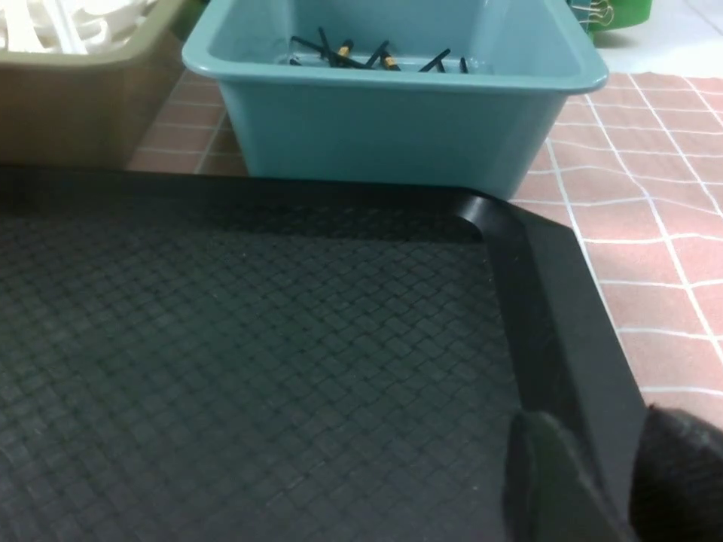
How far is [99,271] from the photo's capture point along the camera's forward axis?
14.12 inches

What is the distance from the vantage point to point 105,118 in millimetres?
394

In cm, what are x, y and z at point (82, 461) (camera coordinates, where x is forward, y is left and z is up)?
(26.6, 10.9, -7.5)

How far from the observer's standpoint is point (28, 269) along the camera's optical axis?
1.177 feet

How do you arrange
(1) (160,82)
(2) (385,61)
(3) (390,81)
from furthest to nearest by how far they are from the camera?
1. (2) (385,61)
2. (1) (160,82)
3. (3) (390,81)

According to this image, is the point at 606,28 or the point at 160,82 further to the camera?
the point at 606,28

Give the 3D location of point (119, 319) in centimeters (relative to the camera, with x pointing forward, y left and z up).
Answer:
(33.1, 11.8, -2.4)

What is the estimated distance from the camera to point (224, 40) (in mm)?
413

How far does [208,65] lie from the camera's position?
0.362 m

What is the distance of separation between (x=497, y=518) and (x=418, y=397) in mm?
63

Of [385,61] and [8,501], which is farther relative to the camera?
[385,61]

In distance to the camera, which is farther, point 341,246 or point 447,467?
point 341,246

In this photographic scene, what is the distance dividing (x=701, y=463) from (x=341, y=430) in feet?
0.666

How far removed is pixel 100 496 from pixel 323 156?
227 millimetres

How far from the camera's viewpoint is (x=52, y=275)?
0.355 metres

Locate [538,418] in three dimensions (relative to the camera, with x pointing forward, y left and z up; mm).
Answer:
(105, -27, -23)

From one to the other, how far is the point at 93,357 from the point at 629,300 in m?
0.273

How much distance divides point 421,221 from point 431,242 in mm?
21

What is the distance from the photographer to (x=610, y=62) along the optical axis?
0.631 meters

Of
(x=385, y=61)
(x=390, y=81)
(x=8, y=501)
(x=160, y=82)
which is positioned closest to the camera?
(x=8, y=501)

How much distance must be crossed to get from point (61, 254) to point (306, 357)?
15.5cm

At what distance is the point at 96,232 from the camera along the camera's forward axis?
0.386 m

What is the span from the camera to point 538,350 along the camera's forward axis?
307 millimetres
